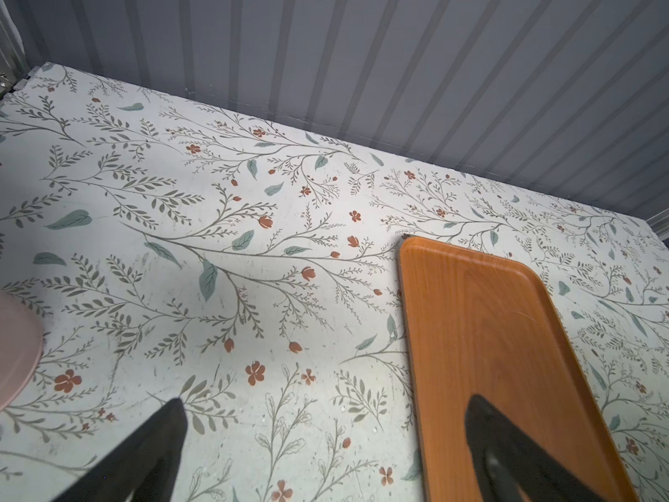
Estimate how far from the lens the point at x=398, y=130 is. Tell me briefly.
447 mm, roughly.
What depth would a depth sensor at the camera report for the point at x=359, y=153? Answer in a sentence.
I'd estimate 434 mm.
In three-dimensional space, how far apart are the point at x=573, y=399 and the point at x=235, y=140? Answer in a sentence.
I get 488 mm.
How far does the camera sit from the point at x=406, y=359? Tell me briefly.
281 mm from the camera.
